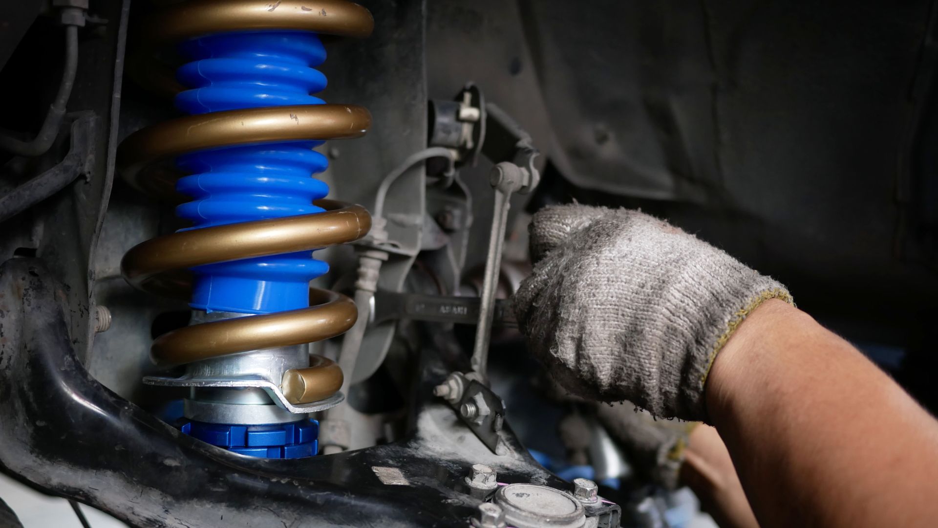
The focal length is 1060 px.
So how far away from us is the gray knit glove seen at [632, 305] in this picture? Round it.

about 60 centimeters

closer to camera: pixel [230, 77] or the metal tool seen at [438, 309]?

pixel [230, 77]

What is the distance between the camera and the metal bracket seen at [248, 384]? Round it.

about 58 centimeters

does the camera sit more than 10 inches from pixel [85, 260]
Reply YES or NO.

YES

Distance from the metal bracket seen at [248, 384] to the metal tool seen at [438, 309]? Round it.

about 21 centimeters

